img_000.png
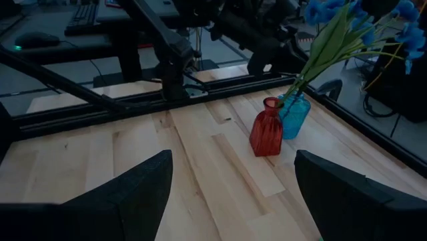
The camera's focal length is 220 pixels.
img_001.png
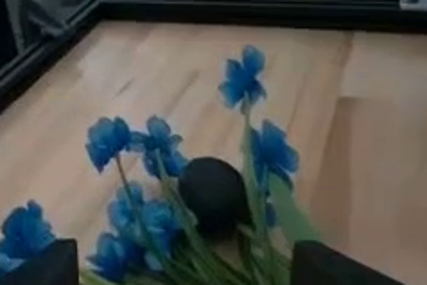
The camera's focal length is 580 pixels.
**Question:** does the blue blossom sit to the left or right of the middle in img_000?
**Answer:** right

